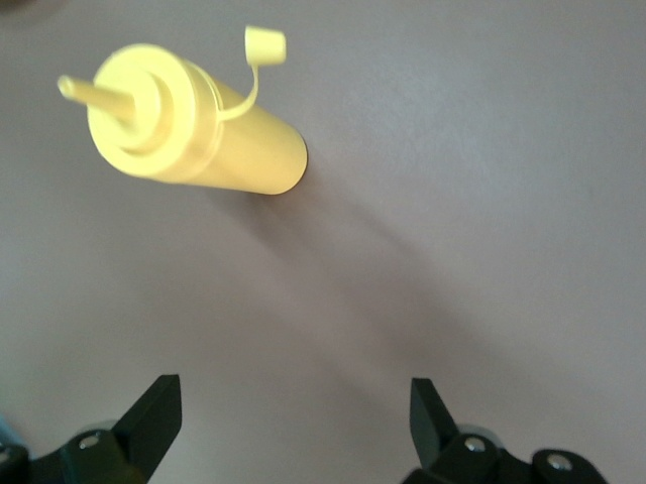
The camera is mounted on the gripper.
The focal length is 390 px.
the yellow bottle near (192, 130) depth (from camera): 18 cm
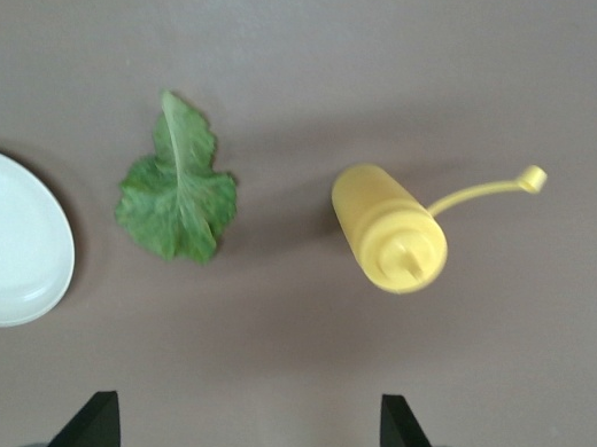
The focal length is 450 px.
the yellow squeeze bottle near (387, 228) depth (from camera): 31 cm
